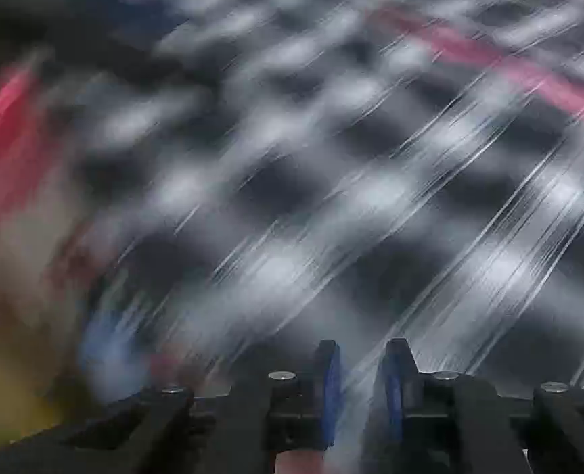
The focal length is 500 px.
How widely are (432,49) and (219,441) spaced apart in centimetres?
28.9

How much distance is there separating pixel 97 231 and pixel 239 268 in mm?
77

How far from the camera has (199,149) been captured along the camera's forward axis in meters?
0.246

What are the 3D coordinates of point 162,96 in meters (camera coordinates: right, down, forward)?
(-0.077, -0.081, 0.283)

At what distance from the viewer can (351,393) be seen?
160mm

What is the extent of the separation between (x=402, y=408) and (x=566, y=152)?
0.622 ft

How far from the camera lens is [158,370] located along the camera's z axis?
0.584 ft

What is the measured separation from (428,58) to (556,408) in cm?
26.1

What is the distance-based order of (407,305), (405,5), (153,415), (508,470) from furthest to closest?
(405,5) > (407,305) > (153,415) > (508,470)

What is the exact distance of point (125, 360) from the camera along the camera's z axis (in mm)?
186

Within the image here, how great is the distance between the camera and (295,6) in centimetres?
35.3

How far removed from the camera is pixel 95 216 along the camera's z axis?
227 millimetres

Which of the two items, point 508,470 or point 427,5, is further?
point 427,5

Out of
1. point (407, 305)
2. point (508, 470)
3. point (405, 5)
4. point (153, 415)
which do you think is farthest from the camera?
point (405, 5)

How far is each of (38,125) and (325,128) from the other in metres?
0.181

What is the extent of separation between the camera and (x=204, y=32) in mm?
336

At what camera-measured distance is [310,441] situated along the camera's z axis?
92mm

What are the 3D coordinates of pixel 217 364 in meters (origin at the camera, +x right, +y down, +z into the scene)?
(-0.027, 0.044, 0.172)

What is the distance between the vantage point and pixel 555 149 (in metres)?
0.227

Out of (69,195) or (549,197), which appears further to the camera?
(69,195)

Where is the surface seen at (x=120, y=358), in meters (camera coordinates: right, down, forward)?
(-0.068, 0.047, 0.188)

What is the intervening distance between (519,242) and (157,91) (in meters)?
0.217

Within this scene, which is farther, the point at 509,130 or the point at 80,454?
the point at 509,130
